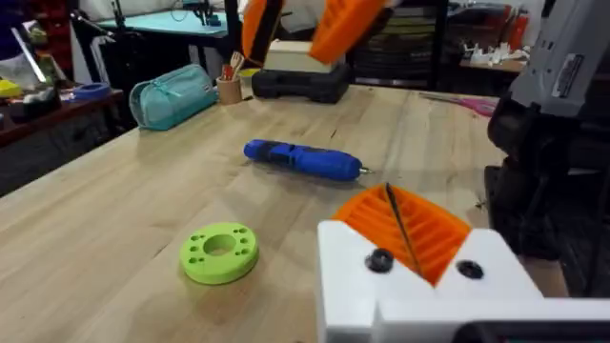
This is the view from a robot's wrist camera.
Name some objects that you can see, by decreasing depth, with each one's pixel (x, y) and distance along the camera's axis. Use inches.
- blue tape roll: [93, 90]; 59.7 in
- beige box: [282, 54]; 36.1 in
- wooden cup: [230, 91]; 34.5 in
- black plastic case: [330, 88]; 33.6 in
- pink scissors: [485, 108]; 31.6 in
- teal pencil case: [162, 103]; 29.5 in
- blue electric screwdriver: [335, 165]; 21.2 in
- green plastic ring: [216, 252]; 16.7 in

